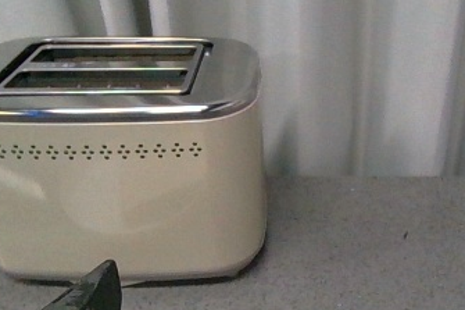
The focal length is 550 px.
How far does the hand need to go straight ahead to be even with the toaster at (100, 150)? Measure in cm. 28.1 cm.
The toaster at (100, 150) sits on which side of the fingers, left or right? Left.
